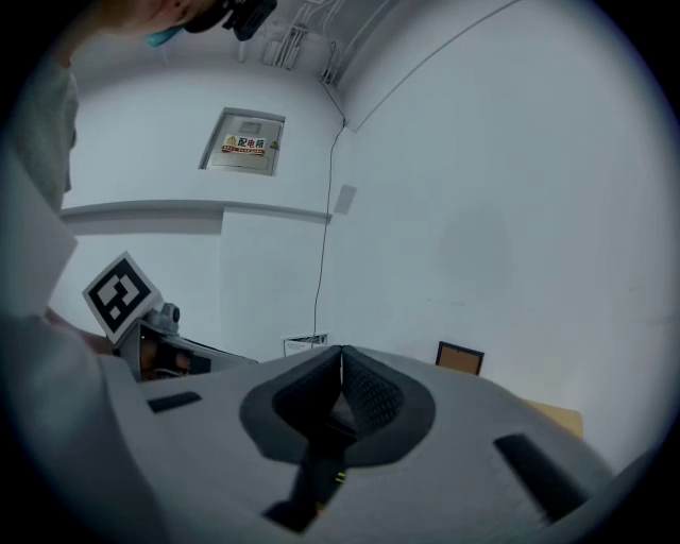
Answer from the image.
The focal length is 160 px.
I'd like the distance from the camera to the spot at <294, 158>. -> That's 89.7 cm.
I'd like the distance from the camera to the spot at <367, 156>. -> That's 84.8 cm.
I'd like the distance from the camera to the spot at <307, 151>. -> That's 93.5 cm.
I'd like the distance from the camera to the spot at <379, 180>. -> That's 75.9 cm.
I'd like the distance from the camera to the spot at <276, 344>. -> That's 86.7 cm.
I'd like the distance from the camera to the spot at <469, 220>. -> That's 40.1 cm.
